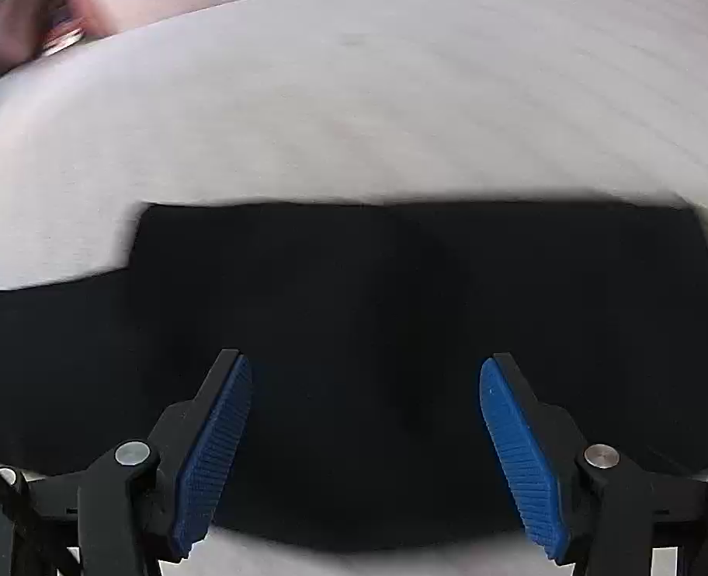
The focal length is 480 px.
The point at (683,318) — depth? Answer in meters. 0.167 meters
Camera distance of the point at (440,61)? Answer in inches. 12.0 inches
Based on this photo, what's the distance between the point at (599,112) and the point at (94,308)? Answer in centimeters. 33.1 centimeters
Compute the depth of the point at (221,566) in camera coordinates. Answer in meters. 0.177 meters
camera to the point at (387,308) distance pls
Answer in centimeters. 19.7 centimeters
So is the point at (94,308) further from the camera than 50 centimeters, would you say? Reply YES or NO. NO
